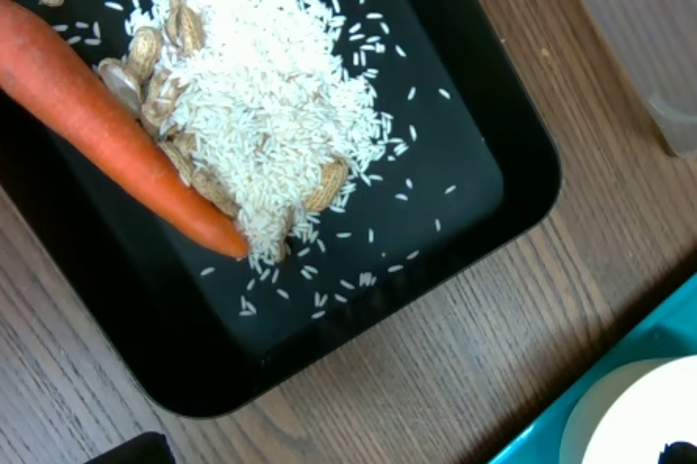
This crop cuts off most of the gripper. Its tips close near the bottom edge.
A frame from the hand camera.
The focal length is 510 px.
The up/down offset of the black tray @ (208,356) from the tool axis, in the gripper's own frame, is 5.7 centimeters down.
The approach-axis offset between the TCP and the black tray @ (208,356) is 11.7 centimeters.
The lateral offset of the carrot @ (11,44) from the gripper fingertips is 14.5 centimeters left.
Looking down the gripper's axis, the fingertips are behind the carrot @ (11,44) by 12.8 centimeters.
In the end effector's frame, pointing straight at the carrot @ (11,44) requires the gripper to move up.
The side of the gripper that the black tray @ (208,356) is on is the left.
